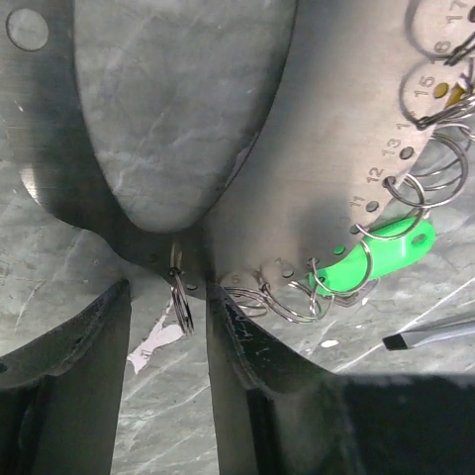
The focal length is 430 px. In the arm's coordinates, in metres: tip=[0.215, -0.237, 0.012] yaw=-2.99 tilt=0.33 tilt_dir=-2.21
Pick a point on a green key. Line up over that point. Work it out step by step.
Green key: pixel (380, 252)
Where the gripper would land: (165, 283)
Gap right in the picture ≈ 0.079 m
Gap up in the picture ≈ 0.006 m
Picture right, in the arm's axes = (cos(yaw), sin(yaw)) = (cos(-2.99), sin(-2.99)) = (-0.989, -0.151)
Picture up, in the arm's axes = (-sin(yaw), cos(yaw)) = (0.151, -0.989)
Move = gap right · picture right + gap up · picture up = 0.079 · (-0.989, -0.151) + 0.006 · (0.151, -0.989) = (-0.077, -0.018) m
New position = tip + move = (0.215, -0.237) + (-0.077, -0.018) = (0.138, -0.255) m
Length of the move = √((-0.077)² + (-0.018)²) = 0.079 m
Lined up already (within 0.02 m)? 0.079 ≥ 0.02, so no
